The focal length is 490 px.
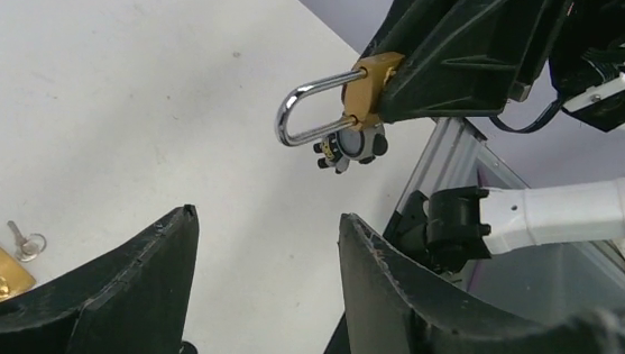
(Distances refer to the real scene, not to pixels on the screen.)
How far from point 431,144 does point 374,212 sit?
19.7cm

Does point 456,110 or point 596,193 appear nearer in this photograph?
point 456,110

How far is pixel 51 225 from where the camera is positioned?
1.565ft

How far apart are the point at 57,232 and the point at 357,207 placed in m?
0.381

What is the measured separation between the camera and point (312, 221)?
0.637 m

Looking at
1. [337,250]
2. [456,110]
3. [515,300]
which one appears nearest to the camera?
[456,110]

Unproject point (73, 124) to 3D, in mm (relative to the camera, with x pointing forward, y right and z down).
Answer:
(528, -269, -59)

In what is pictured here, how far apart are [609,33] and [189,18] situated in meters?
0.528

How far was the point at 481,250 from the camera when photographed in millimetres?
568

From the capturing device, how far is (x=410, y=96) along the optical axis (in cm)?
20.6

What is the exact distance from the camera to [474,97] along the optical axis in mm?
238

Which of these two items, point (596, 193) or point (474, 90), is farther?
point (596, 193)

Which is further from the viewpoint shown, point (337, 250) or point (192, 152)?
point (337, 250)

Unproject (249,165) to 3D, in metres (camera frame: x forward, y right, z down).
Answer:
(0.623, -0.082, -0.015)

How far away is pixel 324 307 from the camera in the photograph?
0.598 meters

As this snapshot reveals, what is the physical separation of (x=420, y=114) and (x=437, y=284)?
0.444 ft

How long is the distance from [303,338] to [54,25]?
0.477 meters

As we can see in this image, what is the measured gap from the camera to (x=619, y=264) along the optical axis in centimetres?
94.2

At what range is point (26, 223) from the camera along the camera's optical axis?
466 mm

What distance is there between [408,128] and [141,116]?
16.86 inches

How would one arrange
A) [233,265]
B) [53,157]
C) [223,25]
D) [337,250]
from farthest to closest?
[223,25] → [337,250] → [233,265] → [53,157]

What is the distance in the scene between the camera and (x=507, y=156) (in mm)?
881

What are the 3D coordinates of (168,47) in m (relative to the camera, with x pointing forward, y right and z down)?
(0.631, -0.191, -0.172)
